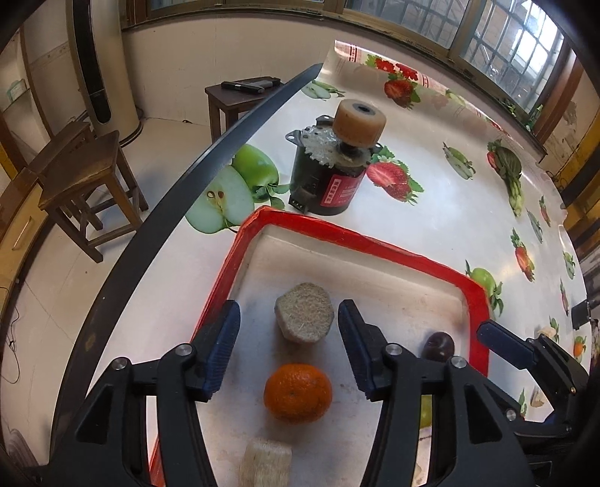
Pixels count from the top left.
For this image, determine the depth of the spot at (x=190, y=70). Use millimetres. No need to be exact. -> 1045 mm
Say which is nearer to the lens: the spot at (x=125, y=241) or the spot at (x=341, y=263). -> the spot at (x=341, y=263)
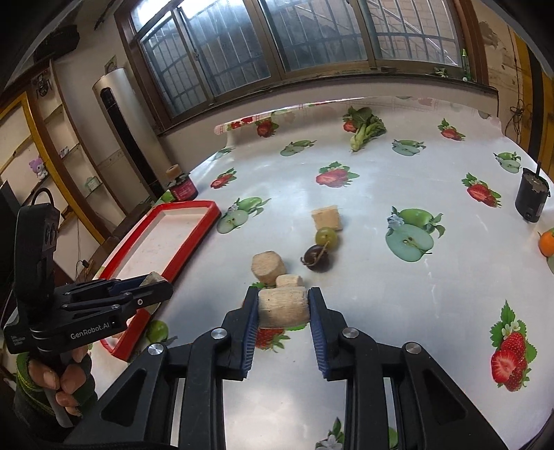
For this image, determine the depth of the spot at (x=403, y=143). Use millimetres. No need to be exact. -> 380 mm
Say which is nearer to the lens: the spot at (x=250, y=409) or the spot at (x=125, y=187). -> the spot at (x=250, y=409)
